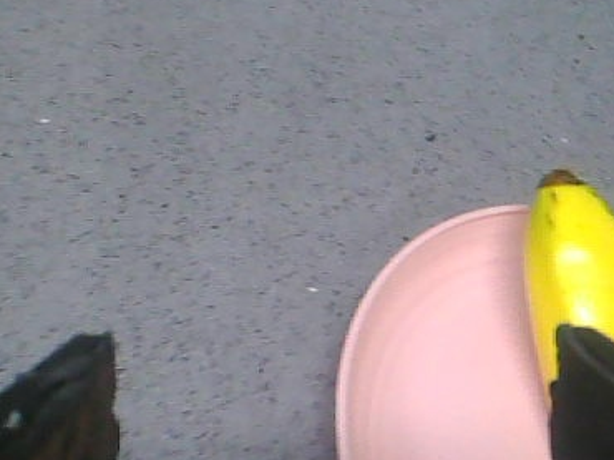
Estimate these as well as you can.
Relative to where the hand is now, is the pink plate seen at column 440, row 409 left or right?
right
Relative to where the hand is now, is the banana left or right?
right
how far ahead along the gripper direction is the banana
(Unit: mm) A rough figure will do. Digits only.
154
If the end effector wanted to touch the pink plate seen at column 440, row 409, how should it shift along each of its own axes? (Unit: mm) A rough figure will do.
right by 41 / down by 105 / forward by 152
